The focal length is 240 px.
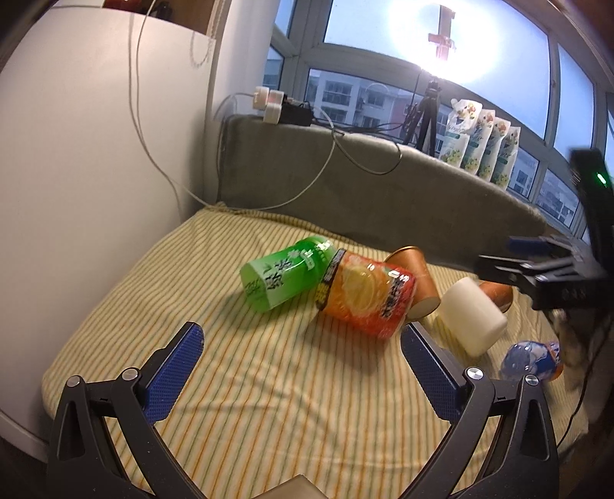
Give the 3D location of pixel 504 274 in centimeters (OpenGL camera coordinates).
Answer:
(14.4, -1.4, -12.3)

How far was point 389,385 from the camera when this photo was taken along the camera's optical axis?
0.205 meters

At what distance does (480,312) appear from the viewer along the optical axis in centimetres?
22.6

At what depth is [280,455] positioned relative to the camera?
0.137 metres

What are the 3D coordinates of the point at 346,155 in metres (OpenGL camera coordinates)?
(0.083, 0.188, -0.412)

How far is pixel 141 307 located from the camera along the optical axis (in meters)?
0.229

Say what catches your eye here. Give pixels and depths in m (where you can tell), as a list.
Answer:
- green cup [286,272]: 0.254 m
- white cup [472,318]: 0.231 m
- striped cushion [238,384]: 0.186 m
- power strip [284,107]: 0.401 m
- brown paper cup [420,276]
- grey padded backrest [383,184]: 0.427 m

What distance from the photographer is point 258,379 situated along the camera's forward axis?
0.193 meters

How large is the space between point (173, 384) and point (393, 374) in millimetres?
222

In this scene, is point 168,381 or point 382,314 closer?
point 168,381

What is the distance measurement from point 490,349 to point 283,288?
321 millimetres

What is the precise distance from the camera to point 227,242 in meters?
0.373

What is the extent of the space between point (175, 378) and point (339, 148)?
434 millimetres

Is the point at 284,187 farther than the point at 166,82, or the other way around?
the point at 284,187

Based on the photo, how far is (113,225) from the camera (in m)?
0.271

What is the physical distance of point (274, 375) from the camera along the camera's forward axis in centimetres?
20.2

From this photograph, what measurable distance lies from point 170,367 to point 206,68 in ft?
1.747

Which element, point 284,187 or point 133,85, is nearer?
point 133,85
